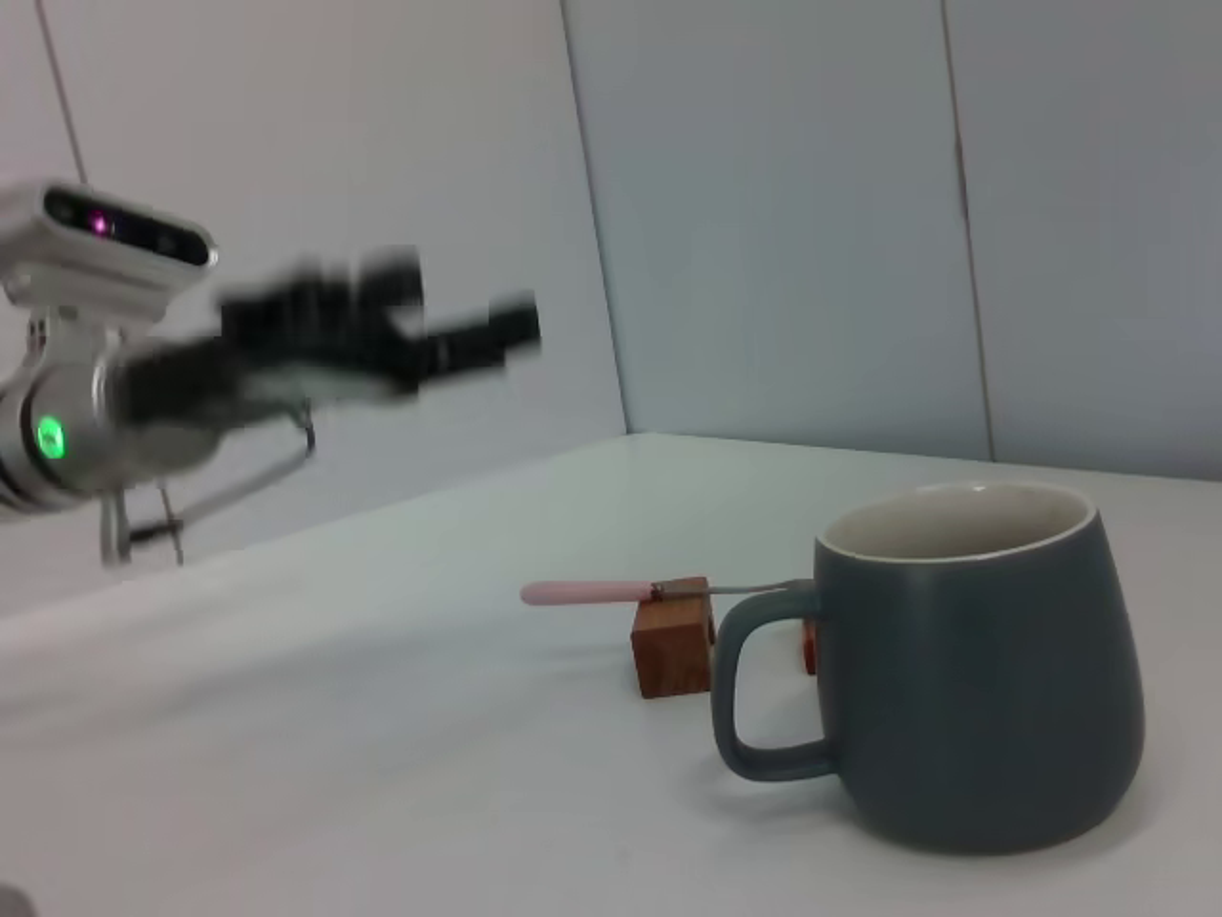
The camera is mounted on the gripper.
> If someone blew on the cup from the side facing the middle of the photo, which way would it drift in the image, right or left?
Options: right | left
right
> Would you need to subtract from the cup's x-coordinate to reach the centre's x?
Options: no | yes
yes
